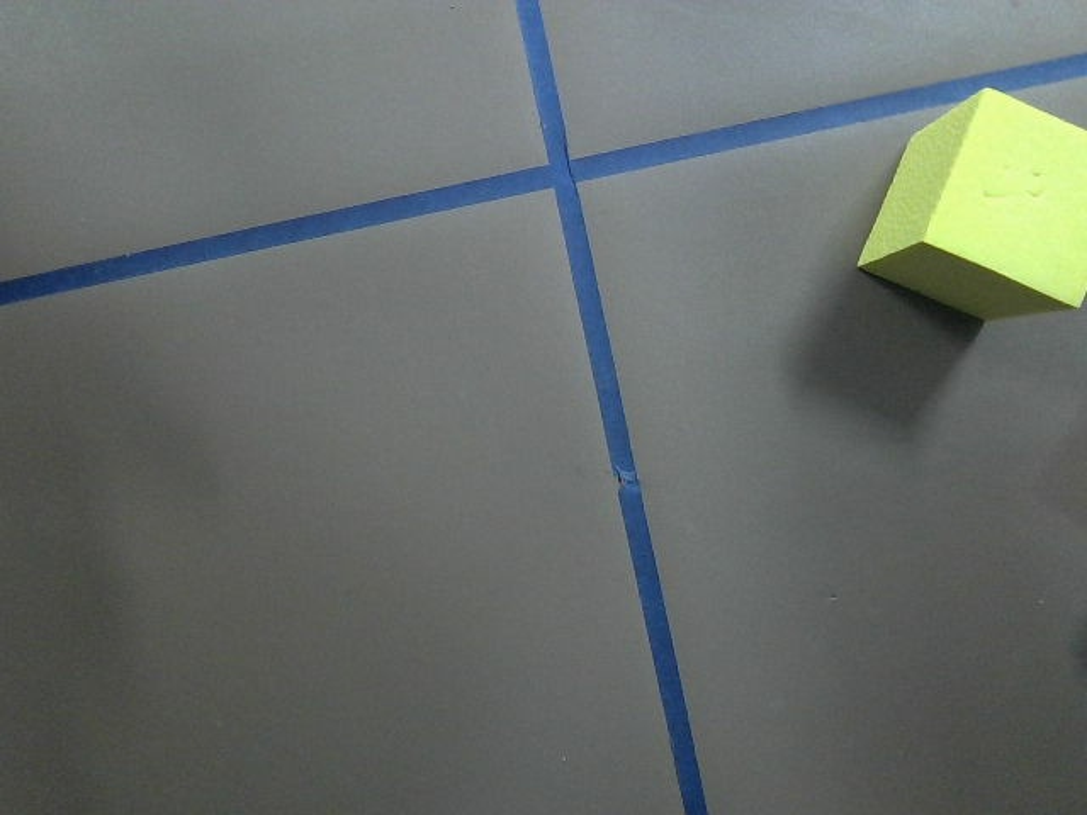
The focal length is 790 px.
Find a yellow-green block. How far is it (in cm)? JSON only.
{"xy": [979, 230], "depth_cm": 27.9}
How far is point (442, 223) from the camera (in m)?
0.338
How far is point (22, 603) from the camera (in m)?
0.342
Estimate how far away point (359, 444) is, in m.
0.341
